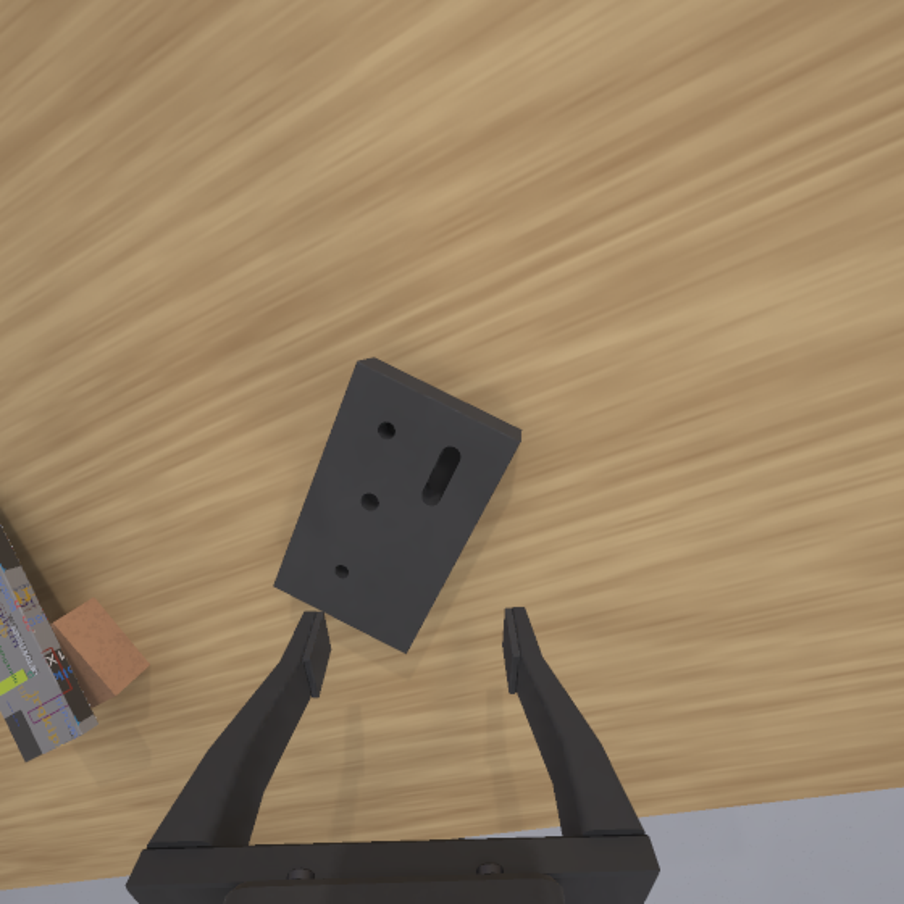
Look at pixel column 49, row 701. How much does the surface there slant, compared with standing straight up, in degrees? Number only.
78
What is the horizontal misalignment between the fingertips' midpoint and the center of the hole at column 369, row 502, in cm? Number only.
3.8
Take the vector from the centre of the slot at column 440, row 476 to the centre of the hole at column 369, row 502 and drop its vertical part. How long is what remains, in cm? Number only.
2.9
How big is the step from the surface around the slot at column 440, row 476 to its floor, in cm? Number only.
1.3
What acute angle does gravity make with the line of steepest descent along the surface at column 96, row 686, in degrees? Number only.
89
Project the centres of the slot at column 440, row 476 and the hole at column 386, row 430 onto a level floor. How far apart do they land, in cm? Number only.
2.5
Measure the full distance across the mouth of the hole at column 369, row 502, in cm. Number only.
0.7
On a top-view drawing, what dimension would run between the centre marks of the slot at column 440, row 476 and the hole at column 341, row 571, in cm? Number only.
5.7
